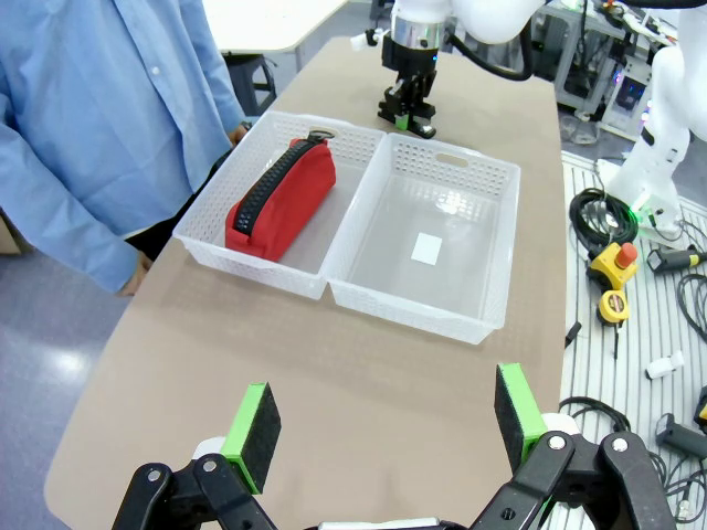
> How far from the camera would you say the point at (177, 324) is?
It's about 0.504 metres away.
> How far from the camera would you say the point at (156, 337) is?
It's about 0.492 metres away.
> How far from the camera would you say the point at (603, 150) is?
It's about 2.122 metres away.
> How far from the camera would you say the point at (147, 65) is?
It's about 0.475 metres away.
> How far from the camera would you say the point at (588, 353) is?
It's about 0.627 metres away.
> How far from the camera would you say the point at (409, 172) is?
It's about 0.648 metres away.
